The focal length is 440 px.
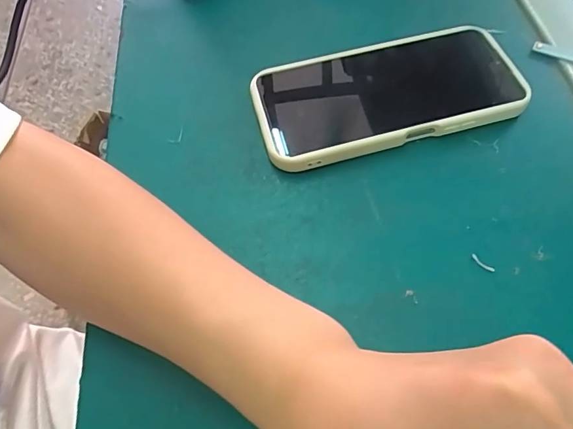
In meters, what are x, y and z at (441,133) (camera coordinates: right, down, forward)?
(0.094, -0.049, 0.262)

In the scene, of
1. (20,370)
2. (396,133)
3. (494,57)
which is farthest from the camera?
(20,370)

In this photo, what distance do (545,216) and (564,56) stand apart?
5.19 inches

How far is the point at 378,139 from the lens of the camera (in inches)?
9.96

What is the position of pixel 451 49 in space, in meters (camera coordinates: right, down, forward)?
(0.112, -0.112, 0.294)

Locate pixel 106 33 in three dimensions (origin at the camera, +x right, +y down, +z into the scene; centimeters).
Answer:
(-65.9, -66.6, 168.3)

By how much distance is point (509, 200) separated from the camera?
0.24m

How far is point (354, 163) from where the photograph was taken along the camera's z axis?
0.861 ft

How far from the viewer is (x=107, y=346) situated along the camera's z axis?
207mm

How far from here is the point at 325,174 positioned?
0.857ft

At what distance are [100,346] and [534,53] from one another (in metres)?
0.32

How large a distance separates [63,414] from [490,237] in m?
0.31

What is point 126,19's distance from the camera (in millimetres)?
353

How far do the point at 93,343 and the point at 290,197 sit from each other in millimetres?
121

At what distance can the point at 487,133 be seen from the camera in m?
0.27

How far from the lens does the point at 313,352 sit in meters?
0.15

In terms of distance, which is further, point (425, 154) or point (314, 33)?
point (314, 33)

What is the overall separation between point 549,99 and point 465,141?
0.07 m

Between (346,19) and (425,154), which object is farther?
(346,19)

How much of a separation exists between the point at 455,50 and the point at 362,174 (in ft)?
0.39

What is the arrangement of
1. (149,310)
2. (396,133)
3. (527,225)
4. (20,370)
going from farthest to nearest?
(20,370) → (396,133) → (527,225) → (149,310)

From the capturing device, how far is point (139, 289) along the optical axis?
17.5 cm

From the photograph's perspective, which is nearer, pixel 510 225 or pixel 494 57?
pixel 510 225
